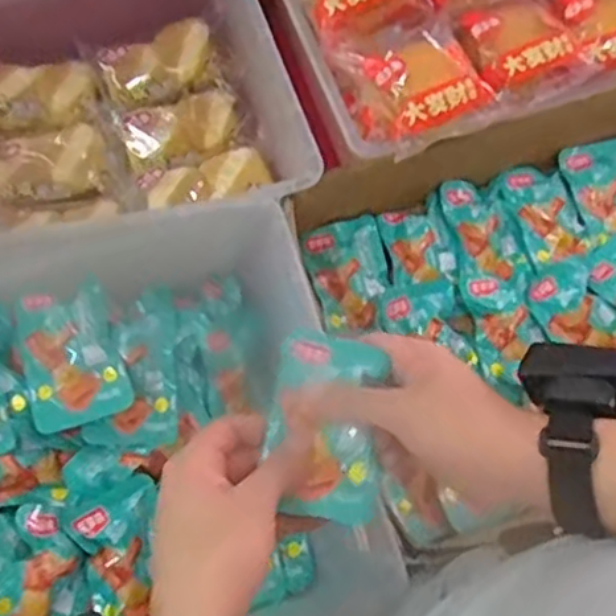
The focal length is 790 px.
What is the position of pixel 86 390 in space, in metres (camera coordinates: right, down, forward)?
(-0.158, 0.059, 0.558)

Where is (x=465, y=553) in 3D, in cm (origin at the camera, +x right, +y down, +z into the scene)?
(9.7, 15.1, 49.2)

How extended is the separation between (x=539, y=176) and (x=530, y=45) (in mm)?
110

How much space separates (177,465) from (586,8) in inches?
18.74

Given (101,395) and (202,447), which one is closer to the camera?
(202,447)

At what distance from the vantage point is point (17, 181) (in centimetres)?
69.0

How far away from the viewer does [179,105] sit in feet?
2.358

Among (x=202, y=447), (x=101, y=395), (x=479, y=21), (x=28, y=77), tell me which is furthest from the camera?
(x=28, y=77)

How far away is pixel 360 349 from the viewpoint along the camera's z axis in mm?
480

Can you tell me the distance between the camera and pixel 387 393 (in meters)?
0.444

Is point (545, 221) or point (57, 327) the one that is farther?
point (545, 221)

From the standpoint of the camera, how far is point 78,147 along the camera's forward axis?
0.716m

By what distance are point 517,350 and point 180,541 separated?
33.3 cm

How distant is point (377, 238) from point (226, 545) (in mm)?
330

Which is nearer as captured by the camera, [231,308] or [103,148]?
[231,308]

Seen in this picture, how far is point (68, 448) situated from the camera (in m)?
0.560

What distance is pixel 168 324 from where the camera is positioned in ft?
1.932

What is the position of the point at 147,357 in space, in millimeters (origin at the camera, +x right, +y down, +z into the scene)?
(-119, 37, 579)

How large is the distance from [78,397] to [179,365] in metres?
0.077

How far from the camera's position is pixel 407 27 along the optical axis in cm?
61.6

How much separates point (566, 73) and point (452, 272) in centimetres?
17.9

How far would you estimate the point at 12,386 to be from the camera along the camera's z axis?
0.555 metres

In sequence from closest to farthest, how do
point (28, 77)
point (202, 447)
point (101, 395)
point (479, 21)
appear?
point (202, 447) < point (101, 395) < point (479, 21) < point (28, 77)
